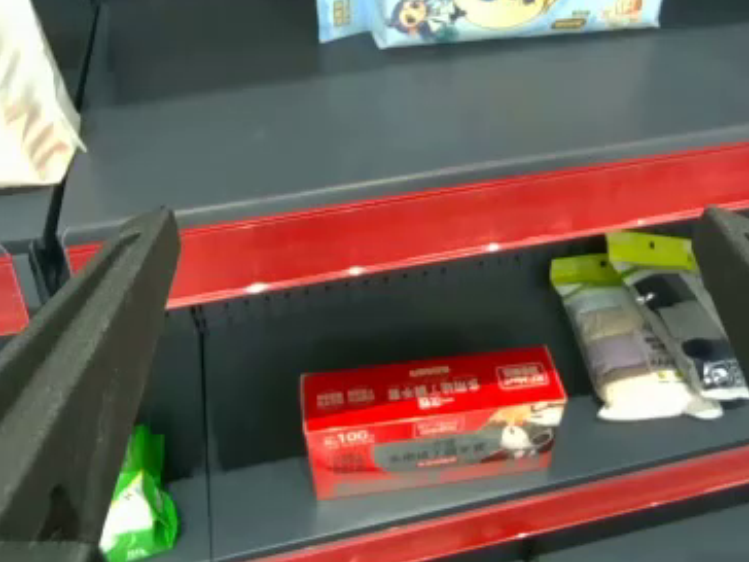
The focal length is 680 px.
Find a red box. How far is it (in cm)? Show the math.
Pixel: (439, 420)
Endpoints: (305, 438), (564, 405)
Apparent size = √((564 − 305)² + (438 − 405)²) = 261 px
Physical size ≈ 23.7 cm
Distance from the camera = focal length × physical size ÷ apparent size = 680 × 23.7 ÷ 261 = 61.7 cm
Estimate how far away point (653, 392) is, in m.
0.723
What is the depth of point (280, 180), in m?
0.365
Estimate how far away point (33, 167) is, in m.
0.363
